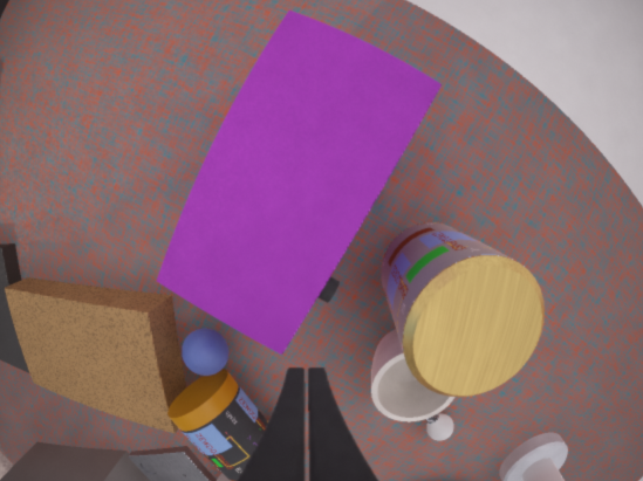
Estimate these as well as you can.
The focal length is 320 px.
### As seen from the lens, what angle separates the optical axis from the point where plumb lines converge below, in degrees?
12 degrees

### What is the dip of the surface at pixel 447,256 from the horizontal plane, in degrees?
90 degrees

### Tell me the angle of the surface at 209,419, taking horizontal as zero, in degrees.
32 degrees

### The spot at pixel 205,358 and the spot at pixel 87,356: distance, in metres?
0.13 m

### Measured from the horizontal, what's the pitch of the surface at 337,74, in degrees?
0 degrees

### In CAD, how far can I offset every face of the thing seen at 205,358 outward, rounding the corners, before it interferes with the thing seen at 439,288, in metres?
0.13 m

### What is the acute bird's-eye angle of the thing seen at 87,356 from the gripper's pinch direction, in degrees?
2 degrees

